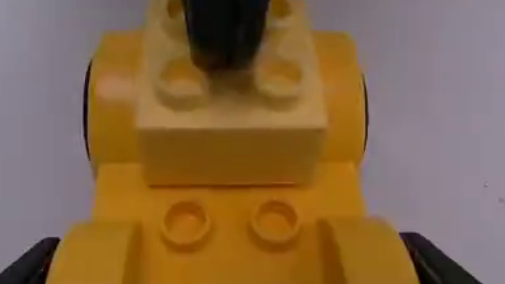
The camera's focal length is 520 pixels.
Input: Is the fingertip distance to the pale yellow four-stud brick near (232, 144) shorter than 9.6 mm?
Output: No
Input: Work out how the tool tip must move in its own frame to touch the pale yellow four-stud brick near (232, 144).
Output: 1 mm to the left, 23 mm up, 5 mm forward
